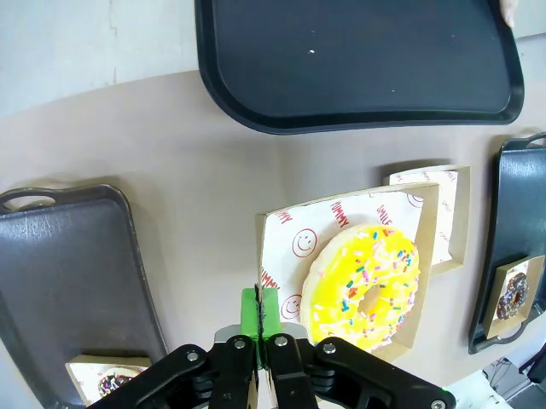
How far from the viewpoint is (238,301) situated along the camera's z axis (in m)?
0.370

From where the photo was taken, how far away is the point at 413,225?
0.200 m

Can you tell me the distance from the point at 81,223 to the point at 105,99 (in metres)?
0.145

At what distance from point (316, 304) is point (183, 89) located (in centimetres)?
25.7

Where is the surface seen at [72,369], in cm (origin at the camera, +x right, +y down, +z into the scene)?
(-26.8, 21.8, 32.5)

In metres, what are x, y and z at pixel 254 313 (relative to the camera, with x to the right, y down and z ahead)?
(-0.005, 0.043, 0.123)

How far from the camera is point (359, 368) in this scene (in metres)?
0.086

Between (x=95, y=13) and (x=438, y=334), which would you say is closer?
(x=95, y=13)

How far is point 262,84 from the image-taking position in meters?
0.299

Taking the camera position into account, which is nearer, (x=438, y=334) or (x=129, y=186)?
(x=129, y=186)

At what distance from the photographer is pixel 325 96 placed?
312 millimetres

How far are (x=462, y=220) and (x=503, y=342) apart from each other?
33.1 cm

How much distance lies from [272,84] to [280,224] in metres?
0.195

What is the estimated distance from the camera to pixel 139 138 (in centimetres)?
31.0

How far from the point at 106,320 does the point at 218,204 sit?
215 millimetres

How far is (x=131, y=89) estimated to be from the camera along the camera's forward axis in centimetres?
29.6

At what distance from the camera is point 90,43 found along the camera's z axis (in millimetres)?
275

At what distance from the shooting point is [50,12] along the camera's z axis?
0.253 metres

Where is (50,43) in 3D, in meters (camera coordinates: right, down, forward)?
(-0.259, -0.199, 0.265)

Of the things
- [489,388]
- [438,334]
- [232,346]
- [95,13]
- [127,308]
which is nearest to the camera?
[232,346]

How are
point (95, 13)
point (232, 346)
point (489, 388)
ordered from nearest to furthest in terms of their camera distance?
1. point (232, 346)
2. point (95, 13)
3. point (489, 388)

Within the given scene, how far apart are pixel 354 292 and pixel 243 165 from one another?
204mm

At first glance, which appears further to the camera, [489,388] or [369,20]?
[489,388]
